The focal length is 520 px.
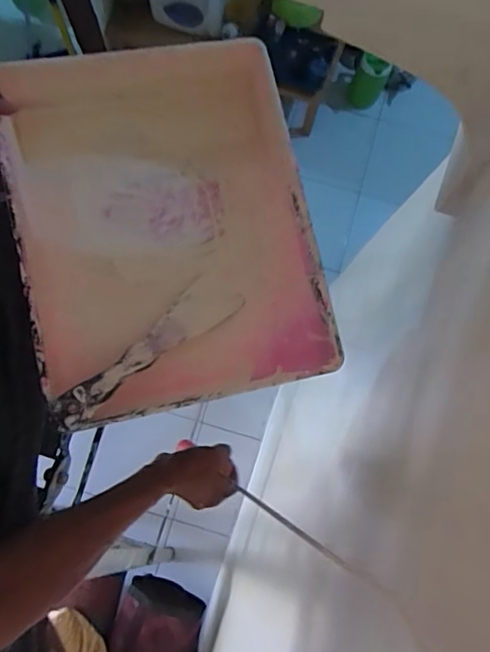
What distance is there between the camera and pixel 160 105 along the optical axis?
1.794 ft

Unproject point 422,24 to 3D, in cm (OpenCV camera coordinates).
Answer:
(13.3, -22.6, 38.0)

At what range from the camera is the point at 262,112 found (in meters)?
0.547

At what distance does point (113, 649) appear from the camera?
1482 mm

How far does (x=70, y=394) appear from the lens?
44.2cm

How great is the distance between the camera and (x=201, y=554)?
213.6cm

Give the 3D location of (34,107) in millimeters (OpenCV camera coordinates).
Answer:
(-218, -227, 523)

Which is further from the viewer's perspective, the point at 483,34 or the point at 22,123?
the point at 22,123

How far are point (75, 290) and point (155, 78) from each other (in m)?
0.237

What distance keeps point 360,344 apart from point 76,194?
0.592 m

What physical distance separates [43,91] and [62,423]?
0.333 meters

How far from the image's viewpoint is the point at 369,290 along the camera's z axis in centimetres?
100.7

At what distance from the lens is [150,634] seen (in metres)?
1.508

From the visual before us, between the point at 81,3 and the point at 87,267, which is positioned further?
the point at 81,3

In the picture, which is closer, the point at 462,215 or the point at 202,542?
the point at 462,215

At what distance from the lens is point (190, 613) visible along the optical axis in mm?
1557

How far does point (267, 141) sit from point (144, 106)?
139mm

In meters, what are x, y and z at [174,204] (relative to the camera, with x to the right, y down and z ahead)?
(-0.075, -0.129, 0.542)

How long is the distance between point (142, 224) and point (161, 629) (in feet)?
4.553

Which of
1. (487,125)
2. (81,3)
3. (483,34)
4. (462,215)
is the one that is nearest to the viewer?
(483,34)

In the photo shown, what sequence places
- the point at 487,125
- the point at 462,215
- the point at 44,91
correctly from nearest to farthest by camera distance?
the point at 487,125 → the point at 44,91 → the point at 462,215

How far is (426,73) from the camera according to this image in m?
0.422

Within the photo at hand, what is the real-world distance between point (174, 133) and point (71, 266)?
191 millimetres
